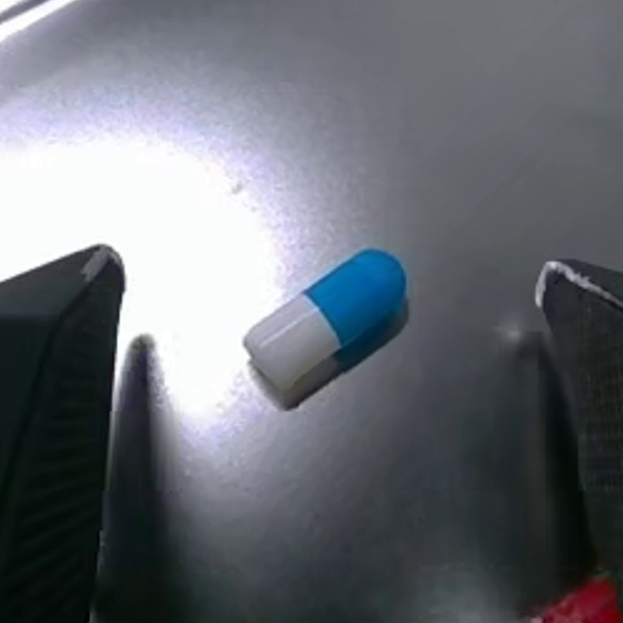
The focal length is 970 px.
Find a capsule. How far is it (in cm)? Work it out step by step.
Position in the image: (340, 317)
Edge pixels: (259, 372), (401, 272)
Size in the image = √((401 - 259)² + (372 - 272)²) = 174 px
True size ≈ 2.0 cm
Distance from the camera = focal length × true size / size in the image = 970 × 2.0 / 174 = 11.1 cm
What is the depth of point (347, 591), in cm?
10.1
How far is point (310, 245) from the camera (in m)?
0.118
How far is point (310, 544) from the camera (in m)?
0.103
